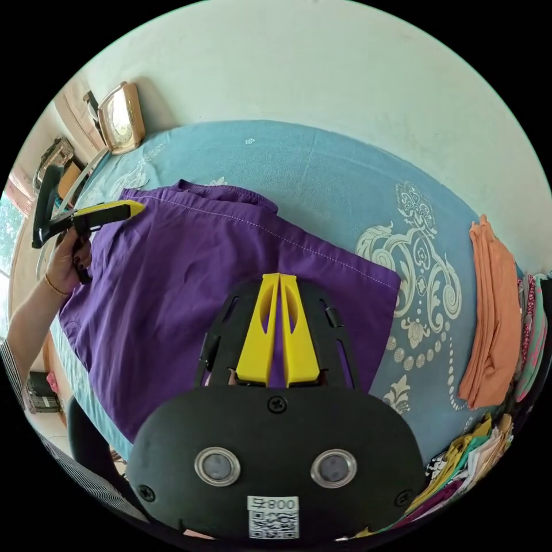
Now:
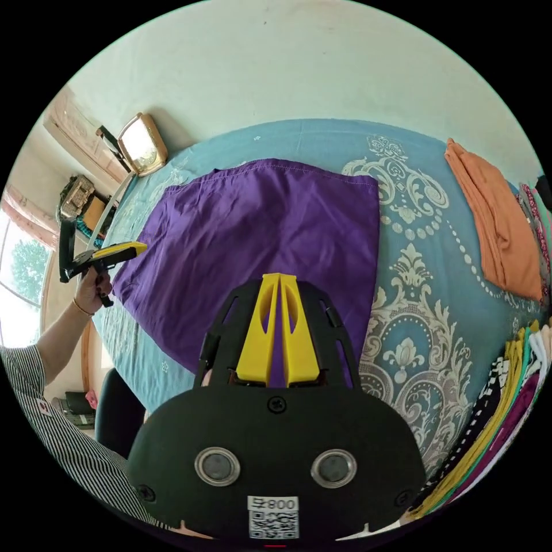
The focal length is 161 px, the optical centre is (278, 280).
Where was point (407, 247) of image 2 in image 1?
[400, 380]
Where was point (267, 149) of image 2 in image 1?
[259, 166]
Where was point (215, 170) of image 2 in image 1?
[181, 184]
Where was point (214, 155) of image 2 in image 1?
[189, 152]
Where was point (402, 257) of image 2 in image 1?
[390, 392]
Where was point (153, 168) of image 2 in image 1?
[126, 148]
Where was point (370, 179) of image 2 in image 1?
[393, 276]
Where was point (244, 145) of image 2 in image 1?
[230, 149]
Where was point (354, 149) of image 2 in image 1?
[380, 203]
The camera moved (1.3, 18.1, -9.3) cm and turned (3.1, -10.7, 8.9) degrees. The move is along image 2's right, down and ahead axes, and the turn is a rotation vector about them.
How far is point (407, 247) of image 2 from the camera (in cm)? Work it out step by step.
In image 1: (400, 380)
Lens distortion: too large to triangulate
Estimated depth ≈ 21.8 cm
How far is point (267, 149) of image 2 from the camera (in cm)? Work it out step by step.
In image 1: (259, 166)
Lens distortion: too large to triangulate
Estimated depth ≈ 39.5 cm
